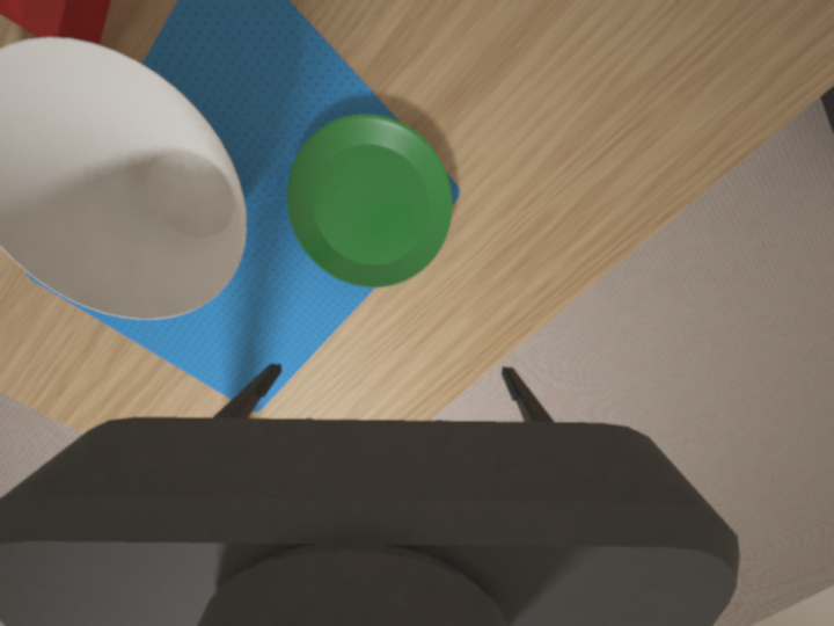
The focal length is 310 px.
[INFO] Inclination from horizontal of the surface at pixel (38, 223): 63°
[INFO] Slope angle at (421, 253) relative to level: 25°
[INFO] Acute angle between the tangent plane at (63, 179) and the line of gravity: 28°
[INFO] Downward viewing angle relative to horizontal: 68°
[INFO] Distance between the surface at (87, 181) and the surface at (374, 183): 31.1cm
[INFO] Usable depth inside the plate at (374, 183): 1.4cm
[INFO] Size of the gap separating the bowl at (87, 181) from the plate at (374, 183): 5.3cm
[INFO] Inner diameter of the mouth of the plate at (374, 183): 20.8cm
